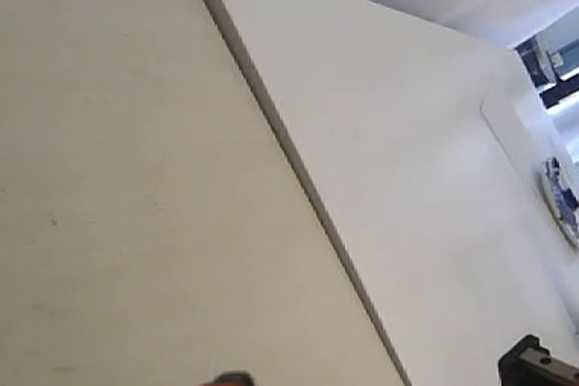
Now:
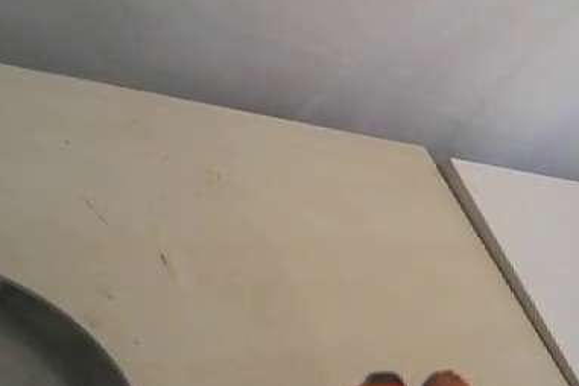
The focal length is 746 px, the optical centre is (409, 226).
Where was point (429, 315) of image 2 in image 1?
[155, 125]
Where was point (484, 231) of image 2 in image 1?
[230, 34]
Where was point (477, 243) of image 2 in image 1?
[222, 47]
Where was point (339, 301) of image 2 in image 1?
[34, 101]
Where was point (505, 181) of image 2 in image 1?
out of view
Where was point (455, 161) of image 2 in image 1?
out of view
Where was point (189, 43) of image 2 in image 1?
out of view
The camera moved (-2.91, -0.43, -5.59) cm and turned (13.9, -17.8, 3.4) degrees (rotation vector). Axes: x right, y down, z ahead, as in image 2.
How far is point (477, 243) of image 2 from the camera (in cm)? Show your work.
Match in image 1: (222, 47)
Lens distortion: small
Corrected for the turn = (222, 47) rotated by (-13.9, 17.8, -3.4) degrees = (456, 239)
Parallax in x = 456 − 477 = -21 px
Pixels from centre = 456 − 409 = 47 px
Depth = (focal length × move right − pixels from centre × move ahead) ÷ parallax = (746 × (-2.91) − 47 × (-5.59)) ÷ (-21) = (-2170.86 − (-262.73)) ÷ (-21) = -1908.13 ÷ (-21) = 90.9 cm
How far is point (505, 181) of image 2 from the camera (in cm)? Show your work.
Match in image 1: out of view, so can't triangulate
Estimated depth ≈ 107.7 cm
